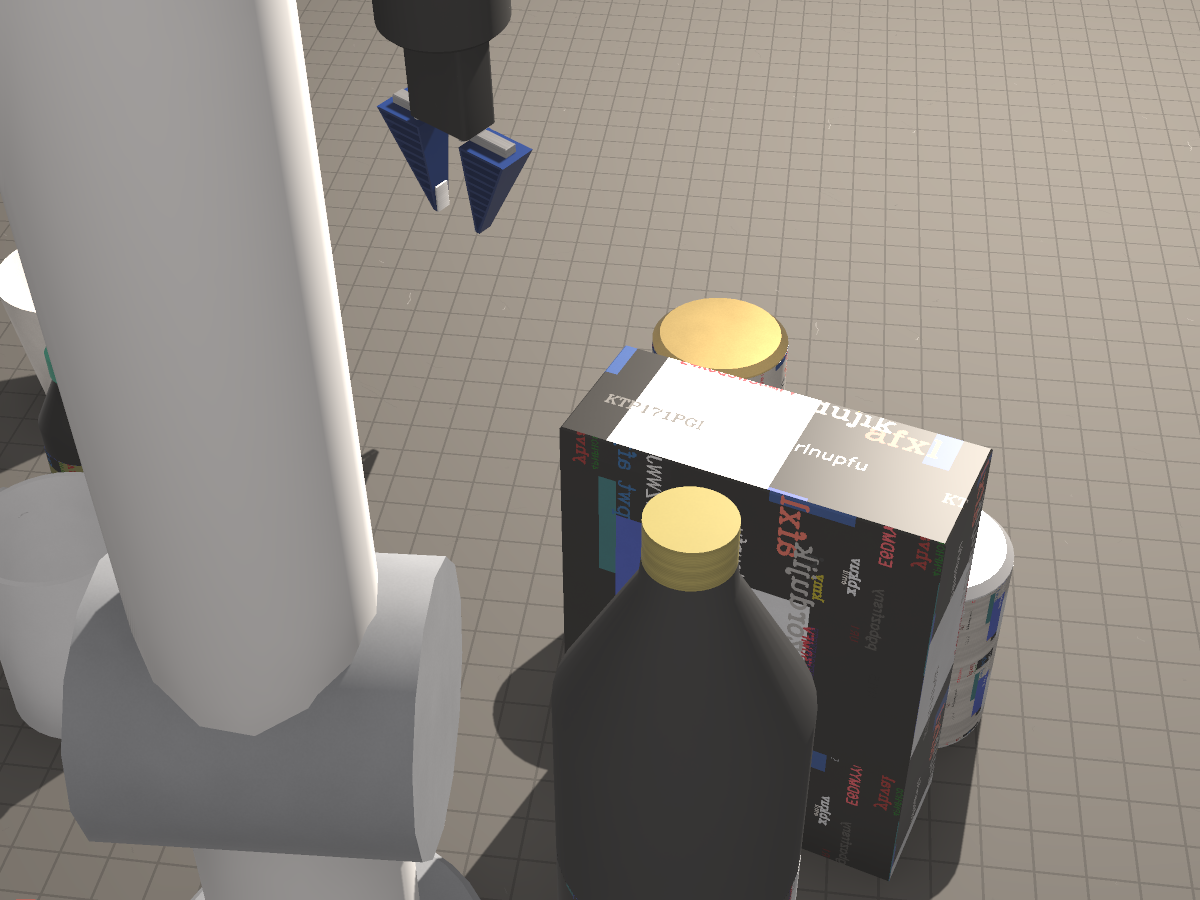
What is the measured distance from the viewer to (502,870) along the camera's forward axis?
0.798m

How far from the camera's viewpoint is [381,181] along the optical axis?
4.165ft

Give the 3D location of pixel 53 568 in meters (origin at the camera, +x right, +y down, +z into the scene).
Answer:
(-0.281, 0.061, 0.885)

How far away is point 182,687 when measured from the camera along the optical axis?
0.555 meters

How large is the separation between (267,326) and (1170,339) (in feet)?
2.619

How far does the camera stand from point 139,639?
0.557 meters

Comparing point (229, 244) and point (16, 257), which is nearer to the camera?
point (229, 244)

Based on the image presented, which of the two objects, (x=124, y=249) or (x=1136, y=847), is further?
(x=1136, y=847)

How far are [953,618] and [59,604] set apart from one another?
0.407 meters

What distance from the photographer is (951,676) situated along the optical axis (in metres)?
0.815

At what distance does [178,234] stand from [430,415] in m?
0.628

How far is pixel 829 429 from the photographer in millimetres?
711

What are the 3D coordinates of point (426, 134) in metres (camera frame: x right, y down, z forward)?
(-0.098, -0.178, 0.970)

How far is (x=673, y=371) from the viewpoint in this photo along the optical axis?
2.433 ft

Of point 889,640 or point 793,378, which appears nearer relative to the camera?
point 889,640

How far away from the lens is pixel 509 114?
4.416 ft

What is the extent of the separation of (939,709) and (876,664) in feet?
0.286
